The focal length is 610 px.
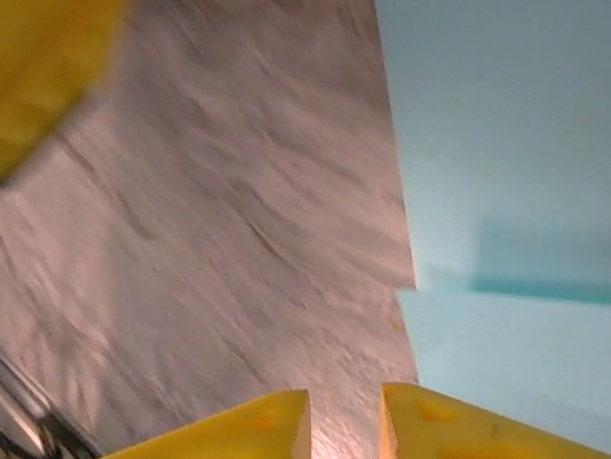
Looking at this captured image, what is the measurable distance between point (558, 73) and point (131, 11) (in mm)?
177

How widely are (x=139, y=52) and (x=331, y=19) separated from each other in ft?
0.363

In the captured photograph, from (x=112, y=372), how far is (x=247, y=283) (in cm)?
17.4

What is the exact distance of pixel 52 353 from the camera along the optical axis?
0.446m

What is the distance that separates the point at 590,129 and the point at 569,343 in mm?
47

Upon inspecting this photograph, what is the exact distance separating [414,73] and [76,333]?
317 mm

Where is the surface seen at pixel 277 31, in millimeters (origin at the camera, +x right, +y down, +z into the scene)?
(-8, -58, 175)

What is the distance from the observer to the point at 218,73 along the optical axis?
0.203 metres

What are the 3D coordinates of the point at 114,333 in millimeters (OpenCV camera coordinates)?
(-104, 56, 341)

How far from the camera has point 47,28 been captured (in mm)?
110

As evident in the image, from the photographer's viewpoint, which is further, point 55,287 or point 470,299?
point 55,287

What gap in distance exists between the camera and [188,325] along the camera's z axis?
0.881ft

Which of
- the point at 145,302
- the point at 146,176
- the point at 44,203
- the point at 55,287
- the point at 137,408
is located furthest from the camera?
the point at 55,287

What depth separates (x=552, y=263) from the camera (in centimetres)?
12.8

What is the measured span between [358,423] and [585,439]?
7.8 centimetres

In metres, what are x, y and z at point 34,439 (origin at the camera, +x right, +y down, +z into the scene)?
(-0.230, 0.178, 0.542)

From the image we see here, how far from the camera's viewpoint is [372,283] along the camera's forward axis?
0.173 m

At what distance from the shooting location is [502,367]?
0.147m

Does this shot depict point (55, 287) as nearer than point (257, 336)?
No

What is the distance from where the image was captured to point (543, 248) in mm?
129

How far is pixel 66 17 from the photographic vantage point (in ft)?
0.372

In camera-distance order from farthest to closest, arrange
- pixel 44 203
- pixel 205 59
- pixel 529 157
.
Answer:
pixel 44 203 → pixel 205 59 → pixel 529 157

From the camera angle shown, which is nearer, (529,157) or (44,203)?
(529,157)
